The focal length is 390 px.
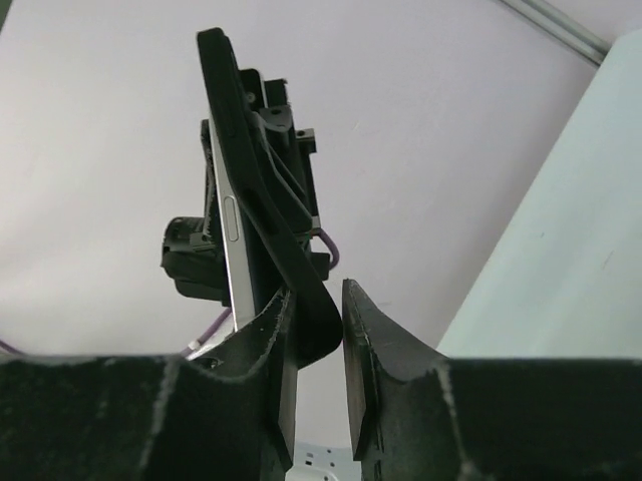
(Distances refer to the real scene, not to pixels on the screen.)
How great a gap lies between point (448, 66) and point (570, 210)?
0.339m

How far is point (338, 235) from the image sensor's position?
0.749 meters

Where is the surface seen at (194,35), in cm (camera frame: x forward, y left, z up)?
(66.1, 22.3, 35.3)

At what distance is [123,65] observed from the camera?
2.154ft

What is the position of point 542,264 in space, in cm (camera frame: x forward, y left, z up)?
(57.8, -32.2, -3.1)

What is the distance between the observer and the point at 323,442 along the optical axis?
2.641 feet

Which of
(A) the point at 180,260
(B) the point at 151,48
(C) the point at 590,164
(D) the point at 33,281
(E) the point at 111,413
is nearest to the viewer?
(E) the point at 111,413

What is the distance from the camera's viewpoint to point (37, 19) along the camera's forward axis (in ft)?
2.070

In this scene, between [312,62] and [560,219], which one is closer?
[560,219]

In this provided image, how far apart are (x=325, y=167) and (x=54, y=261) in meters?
0.524

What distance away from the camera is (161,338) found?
752mm

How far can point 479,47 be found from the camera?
2.348 feet

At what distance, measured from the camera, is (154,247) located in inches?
28.26

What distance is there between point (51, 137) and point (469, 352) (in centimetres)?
79.7

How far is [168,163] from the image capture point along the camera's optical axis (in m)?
0.695

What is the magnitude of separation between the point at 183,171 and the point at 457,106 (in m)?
0.519
